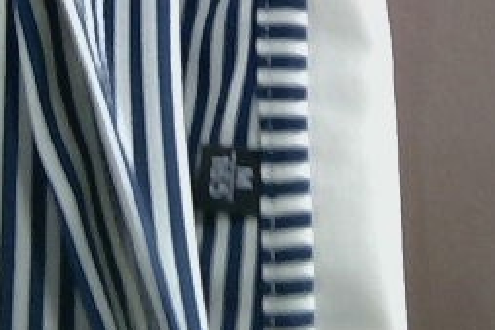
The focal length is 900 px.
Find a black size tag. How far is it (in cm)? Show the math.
Pixel: (227, 172)
Opposite edges: (195, 181), (260, 181)
Size in the image = 260 − 195 = 65 px
True size ≈ 1.4 cm
Distance from the camera = focal length × true size ÷ size in the image = 900 × 1.4 ÷ 65 = 19.4 cm
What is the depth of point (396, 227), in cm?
19.6
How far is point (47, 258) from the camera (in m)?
0.182
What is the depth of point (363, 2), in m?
0.201
